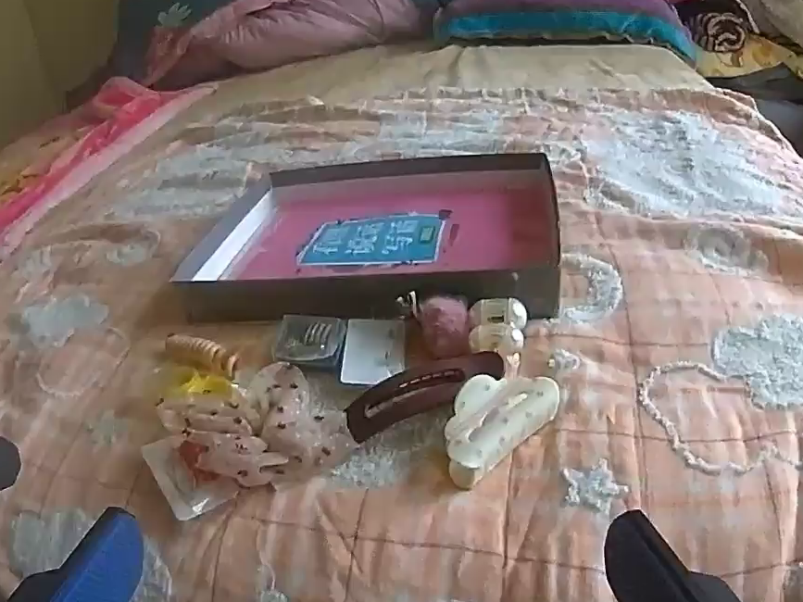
> If the arm reached for the image centre instead of the shallow dark box at x=526, y=274, which way would it need to shift to reach the shallow dark box at x=526, y=274, right or left?
right
> To look directly at the shallow dark box at x=526, y=274, should a person sharing the camera's viewpoint turn right or left?
right
